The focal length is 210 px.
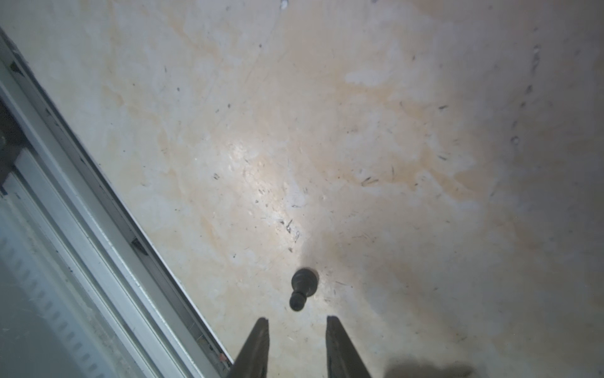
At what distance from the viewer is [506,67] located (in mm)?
84

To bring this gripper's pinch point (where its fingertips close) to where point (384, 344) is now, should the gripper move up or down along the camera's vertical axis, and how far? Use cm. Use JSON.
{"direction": "down", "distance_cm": 2.7}

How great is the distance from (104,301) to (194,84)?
183 mm

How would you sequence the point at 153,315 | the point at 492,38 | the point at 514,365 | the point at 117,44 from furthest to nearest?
the point at 153,315, the point at 117,44, the point at 514,365, the point at 492,38

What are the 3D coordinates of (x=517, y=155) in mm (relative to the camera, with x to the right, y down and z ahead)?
(92, -17, 89)

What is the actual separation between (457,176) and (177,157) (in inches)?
6.00

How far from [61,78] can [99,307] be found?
0.541ft

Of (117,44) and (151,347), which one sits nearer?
(117,44)

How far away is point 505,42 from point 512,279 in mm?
95

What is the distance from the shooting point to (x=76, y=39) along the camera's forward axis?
0.13m

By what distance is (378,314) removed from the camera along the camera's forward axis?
4.64 inches

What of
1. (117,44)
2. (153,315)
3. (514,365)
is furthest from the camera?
(153,315)

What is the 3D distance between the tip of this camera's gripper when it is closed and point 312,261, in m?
0.03

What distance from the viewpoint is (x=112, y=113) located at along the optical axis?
0.14 meters

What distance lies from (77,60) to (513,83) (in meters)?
0.24

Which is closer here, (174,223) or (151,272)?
(174,223)

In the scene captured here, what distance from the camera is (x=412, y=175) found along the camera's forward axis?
0.10 m

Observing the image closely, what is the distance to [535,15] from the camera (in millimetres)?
80

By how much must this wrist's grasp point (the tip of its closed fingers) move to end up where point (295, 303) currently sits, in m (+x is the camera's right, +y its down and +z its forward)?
(-0.002, -0.001, 0.012)

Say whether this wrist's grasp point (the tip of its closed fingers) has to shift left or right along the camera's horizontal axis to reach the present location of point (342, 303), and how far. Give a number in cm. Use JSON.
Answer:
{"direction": "right", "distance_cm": 2.5}

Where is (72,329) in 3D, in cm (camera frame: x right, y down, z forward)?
(-20.1, 10.8, 18.7)

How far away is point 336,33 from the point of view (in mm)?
97

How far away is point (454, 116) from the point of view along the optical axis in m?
0.09

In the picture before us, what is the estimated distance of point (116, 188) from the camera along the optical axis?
0.15 meters

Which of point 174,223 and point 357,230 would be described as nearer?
point 357,230

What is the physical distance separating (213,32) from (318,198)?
3.88 inches

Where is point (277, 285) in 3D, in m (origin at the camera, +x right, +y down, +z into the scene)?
(-0.013, 0.050, 0.131)
